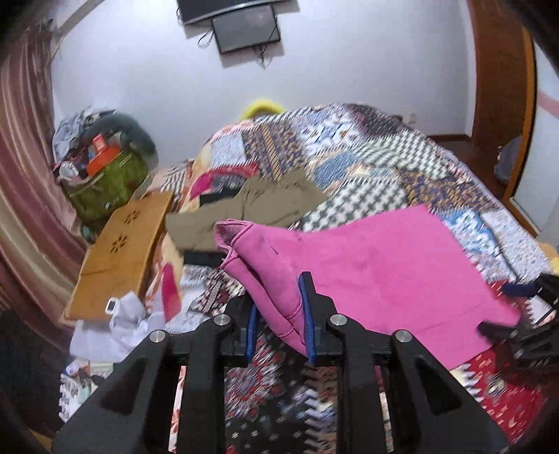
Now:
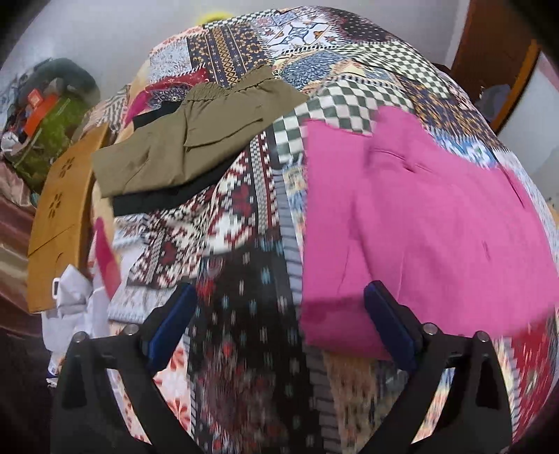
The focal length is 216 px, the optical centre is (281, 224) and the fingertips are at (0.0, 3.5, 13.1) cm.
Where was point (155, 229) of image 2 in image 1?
[215, 279]
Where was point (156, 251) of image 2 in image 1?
[214, 293]
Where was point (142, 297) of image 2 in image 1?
[199, 320]
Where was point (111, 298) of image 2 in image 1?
[170, 319]
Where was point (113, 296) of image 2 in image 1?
[172, 318]
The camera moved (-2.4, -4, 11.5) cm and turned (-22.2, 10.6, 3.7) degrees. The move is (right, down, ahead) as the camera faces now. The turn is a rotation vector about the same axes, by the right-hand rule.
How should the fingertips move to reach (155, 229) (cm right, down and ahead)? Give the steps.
Match in image 1: (215, 279)
Lens distortion: too large to triangulate
Estimated depth ≈ 25.3 cm
Right of the camera ≈ -16.8 cm
Down from the camera ≈ 0.6 cm
Offset = (right, down, depth) − fingertips = (-16.8, 0.6, 25.3) − (0.0, 3.5, 13.1) = (-16.8, -2.9, 12.2) cm
Between the fingers? no
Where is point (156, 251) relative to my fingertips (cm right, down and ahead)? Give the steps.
Match in image 1: (214, 293)
Lens distortion: too large to triangulate
Estimated depth ≈ 23.9 cm
Right of the camera ≈ -15.8 cm
Down from the camera ≈ 3.4 cm
Offset = (right, down, depth) − fingertips = (-15.8, 3.4, 23.9) − (0.0, 3.5, 13.1) = (-15.8, -0.1, 10.8) cm
Between the fingers? no
